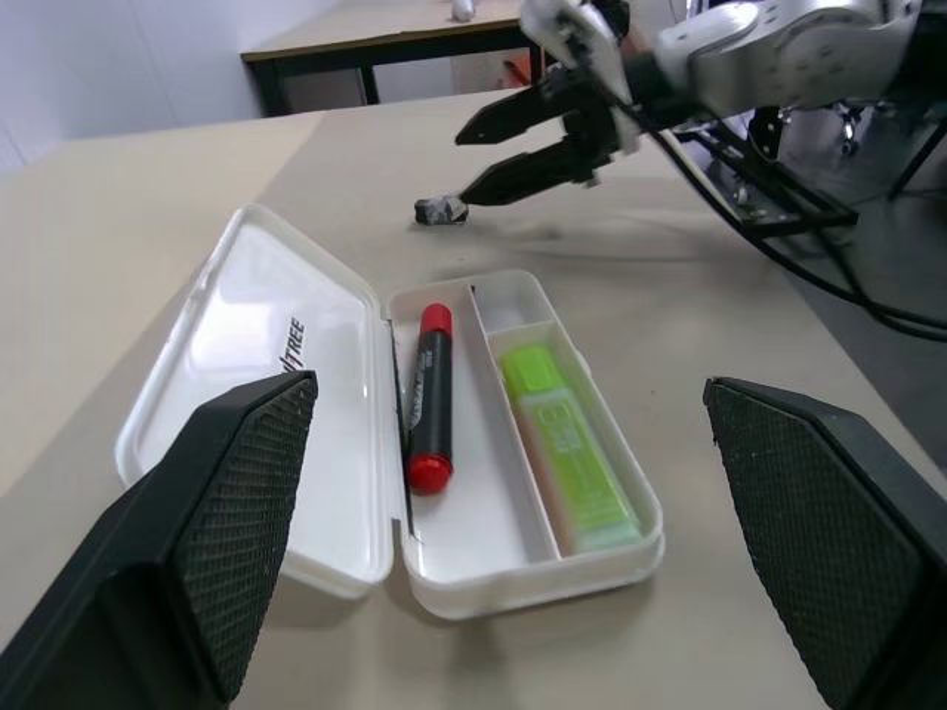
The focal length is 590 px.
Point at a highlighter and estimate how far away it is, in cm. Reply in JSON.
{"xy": [589, 511], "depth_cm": 19.5}
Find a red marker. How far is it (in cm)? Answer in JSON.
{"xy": [429, 428], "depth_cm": 22.9}
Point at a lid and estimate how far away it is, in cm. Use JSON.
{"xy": [274, 306], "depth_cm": 24.4}
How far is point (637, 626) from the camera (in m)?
0.18
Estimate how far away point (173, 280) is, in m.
0.41
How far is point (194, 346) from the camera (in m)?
0.19
